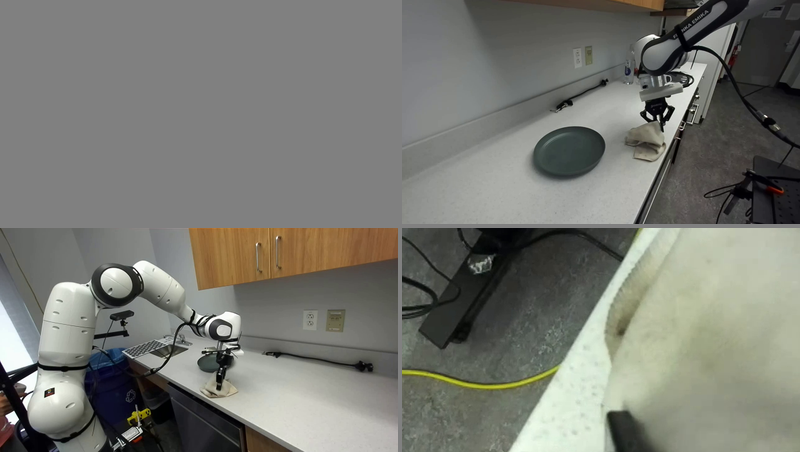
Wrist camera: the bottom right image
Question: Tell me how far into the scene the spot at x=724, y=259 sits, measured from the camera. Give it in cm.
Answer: 16.6

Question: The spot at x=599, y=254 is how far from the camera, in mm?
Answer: 1101

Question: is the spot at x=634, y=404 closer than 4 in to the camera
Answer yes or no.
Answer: No

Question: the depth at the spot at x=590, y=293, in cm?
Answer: 110.8

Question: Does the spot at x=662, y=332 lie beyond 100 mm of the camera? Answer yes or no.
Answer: Yes

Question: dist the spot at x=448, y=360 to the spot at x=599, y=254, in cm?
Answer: 40.9

